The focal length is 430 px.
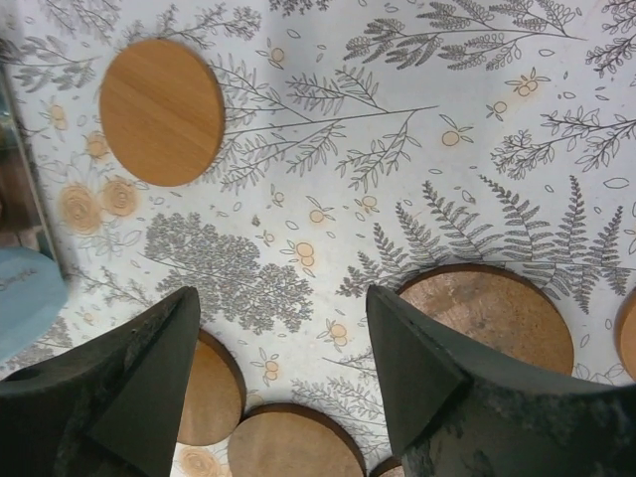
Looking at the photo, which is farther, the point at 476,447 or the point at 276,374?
the point at 276,374

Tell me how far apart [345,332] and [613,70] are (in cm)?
20.1

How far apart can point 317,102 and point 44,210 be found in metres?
0.234

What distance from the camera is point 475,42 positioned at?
22.2cm

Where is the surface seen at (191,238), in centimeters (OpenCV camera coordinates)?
(-8.9, 0.0, 29.6)

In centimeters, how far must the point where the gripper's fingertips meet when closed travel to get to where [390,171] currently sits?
12.9

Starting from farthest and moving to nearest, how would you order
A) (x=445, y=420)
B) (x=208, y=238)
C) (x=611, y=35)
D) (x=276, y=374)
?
(x=276, y=374) → (x=208, y=238) → (x=611, y=35) → (x=445, y=420)

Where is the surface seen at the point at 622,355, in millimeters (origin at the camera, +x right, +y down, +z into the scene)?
(165, 63, 244)

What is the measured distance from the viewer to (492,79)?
22.5 cm

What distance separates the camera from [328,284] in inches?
11.08

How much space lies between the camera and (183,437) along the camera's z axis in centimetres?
34.1

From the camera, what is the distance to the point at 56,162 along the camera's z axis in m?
0.305

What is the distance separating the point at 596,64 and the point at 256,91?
0.569ft

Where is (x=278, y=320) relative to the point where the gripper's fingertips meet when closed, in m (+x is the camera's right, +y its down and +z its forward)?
(-0.015, 0.037, 0.150)

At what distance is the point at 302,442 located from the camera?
312 millimetres

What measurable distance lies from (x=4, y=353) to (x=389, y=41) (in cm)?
30.8

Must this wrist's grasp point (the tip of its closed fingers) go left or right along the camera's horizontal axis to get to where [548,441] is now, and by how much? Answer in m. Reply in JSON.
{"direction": "right", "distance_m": 0.040}

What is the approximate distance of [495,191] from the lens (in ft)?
0.790

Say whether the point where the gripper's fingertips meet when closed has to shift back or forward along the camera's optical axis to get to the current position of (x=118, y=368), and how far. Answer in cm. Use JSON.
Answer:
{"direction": "back", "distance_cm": 7.0}

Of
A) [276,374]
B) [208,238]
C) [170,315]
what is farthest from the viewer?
[276,374]

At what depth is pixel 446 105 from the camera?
0.767 feet

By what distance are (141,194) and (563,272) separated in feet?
0.883

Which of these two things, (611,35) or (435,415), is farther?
(611,35)

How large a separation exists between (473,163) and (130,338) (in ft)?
0.665

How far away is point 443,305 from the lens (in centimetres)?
25.5

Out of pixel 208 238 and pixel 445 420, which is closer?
pixel 445 420

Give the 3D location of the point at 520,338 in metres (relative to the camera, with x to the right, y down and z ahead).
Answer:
(0.114, 0.057, 0.250)
